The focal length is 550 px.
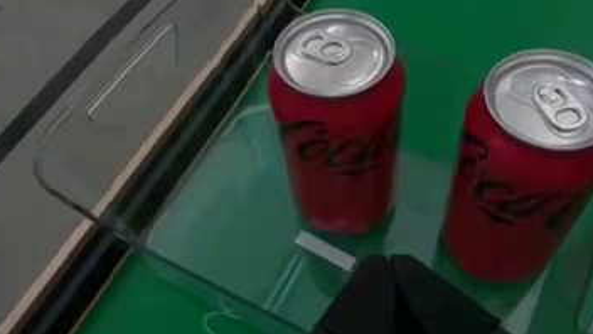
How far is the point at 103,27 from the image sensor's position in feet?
5.919

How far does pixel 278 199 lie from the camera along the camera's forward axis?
355mm

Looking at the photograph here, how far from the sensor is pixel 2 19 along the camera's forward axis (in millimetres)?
1890

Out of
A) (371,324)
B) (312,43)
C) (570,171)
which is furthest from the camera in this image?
(312,43)

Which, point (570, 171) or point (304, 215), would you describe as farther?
point (304, 215)

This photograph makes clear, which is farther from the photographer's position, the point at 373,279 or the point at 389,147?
the point at 389,147

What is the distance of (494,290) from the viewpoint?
0.994 ft

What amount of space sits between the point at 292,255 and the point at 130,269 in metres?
0.100

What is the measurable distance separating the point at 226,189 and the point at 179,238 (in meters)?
0.044

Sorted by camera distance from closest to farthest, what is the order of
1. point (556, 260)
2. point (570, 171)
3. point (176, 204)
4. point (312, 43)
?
1. point (570, 171)
2. point (312, 43)
3. point (556, 260)
4. point (176, 204)

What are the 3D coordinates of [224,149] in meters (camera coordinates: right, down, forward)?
(-0.049, -0.012, 0.383)

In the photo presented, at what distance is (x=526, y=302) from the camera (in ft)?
0.975

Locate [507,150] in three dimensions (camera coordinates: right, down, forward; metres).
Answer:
(0.085, -0.006, 0.214)

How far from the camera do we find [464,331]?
0.229ft

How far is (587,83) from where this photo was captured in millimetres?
215

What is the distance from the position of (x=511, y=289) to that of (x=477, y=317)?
0.253 meters

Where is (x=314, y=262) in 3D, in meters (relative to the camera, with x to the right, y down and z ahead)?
(0.011, 0.058, 0.328)

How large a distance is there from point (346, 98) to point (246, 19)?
0.731ft

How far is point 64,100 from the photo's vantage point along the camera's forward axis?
1.651 m

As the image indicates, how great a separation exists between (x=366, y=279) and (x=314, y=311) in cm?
22.9

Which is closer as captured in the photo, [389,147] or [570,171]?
[570,171]

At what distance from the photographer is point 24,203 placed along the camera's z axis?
146.9 centimetres

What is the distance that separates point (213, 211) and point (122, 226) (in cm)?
5.6
